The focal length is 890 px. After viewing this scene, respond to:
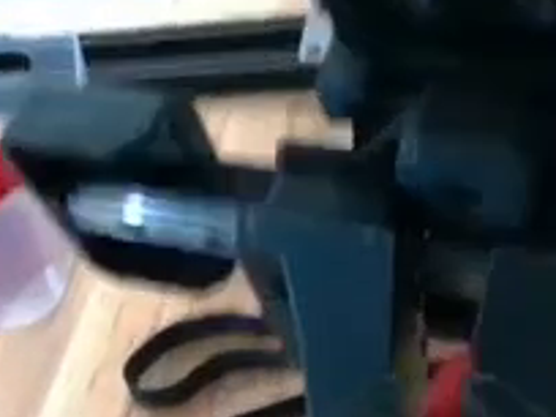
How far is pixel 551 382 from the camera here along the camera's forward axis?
0.131 m

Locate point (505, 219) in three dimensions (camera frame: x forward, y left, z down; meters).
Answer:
(0.147, -0.039, 0.002)

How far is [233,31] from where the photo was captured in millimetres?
656

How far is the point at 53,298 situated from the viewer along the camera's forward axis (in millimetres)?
485

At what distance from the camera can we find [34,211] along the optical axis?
456 millimetres

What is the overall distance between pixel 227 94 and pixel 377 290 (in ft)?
1.631

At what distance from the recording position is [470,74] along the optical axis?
0.149 metres

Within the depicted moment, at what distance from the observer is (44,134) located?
0.558 ft

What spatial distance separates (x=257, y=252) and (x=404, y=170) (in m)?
0.029

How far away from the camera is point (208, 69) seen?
0.624 m

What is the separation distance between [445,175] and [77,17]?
0.640 meters

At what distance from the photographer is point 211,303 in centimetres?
46.6

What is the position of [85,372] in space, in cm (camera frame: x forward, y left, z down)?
(44.8, 9.5, 8.3)

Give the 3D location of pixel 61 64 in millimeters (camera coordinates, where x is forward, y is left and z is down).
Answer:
(591, 138, -92)

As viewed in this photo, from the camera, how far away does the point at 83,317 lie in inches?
18.85
